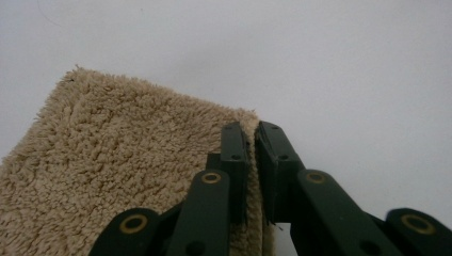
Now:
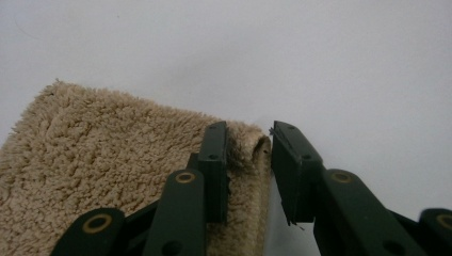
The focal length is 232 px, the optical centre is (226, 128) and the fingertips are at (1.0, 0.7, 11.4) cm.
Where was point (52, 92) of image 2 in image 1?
[72, 78]
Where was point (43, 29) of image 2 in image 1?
[66, 17]
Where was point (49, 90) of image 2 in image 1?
[69, 76]
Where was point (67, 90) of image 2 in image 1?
[87, 76]
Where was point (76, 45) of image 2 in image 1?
[97, 34]
